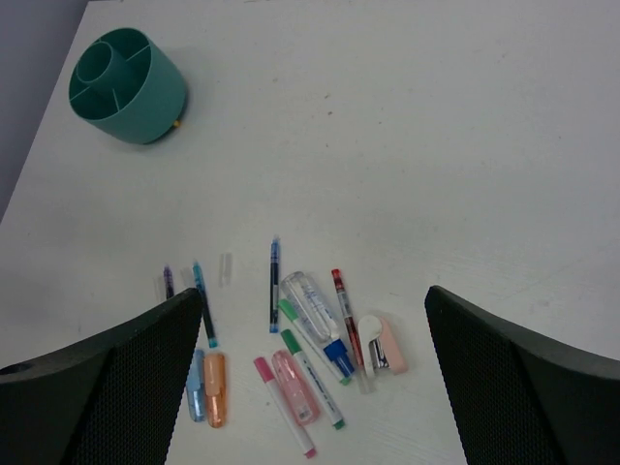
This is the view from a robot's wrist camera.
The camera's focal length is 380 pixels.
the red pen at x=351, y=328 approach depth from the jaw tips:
4 in
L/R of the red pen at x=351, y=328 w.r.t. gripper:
Right
